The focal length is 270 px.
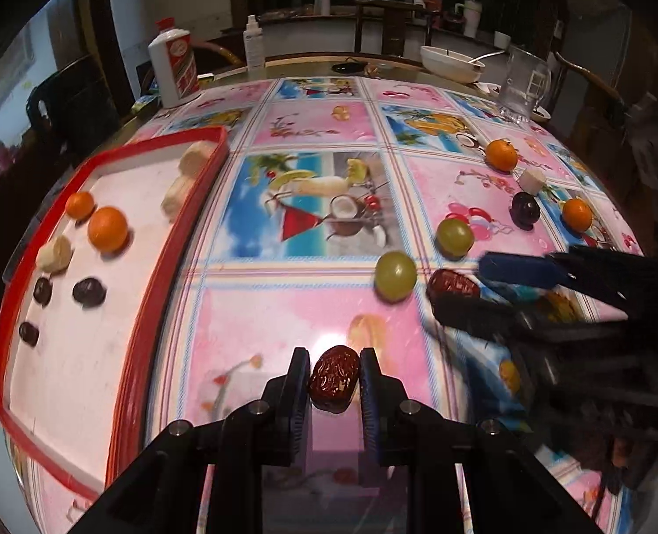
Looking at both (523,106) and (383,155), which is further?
(523,106)

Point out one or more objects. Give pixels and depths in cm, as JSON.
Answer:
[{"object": "red date", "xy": [335, 378], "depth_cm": 10.5}, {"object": "white banana chunk", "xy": [531, 180], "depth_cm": 20.4}, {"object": "green grape", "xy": [395, 276], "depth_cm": 13.6}, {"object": "red-rimmed tray", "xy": [162, 270], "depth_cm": 13.0}, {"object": "dark plum", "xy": [525, 209], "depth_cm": 17.6}, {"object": "fruit-print tablecloth", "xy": [267, 322], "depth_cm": 13.9}]

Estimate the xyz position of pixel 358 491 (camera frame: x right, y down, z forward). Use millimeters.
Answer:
(13, 100, 89)

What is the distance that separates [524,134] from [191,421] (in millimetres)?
542

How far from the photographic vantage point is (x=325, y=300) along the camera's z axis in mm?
147

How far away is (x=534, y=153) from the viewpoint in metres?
0.281

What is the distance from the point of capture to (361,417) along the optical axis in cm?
11.0

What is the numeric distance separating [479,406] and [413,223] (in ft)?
0.414

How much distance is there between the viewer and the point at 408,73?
48.1cm

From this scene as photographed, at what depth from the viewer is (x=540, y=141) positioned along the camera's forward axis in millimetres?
318

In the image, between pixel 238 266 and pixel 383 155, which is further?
pixel 383 155

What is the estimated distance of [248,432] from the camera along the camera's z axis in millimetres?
63

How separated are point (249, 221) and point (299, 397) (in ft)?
0.435

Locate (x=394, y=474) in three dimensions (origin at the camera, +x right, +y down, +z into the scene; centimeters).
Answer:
(3.0, 9.4, 9.4)

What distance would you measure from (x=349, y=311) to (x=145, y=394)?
0.400ft

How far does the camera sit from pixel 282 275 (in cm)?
15.7

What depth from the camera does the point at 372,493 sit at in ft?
0.290

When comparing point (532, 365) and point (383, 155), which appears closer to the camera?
point (532, 365)
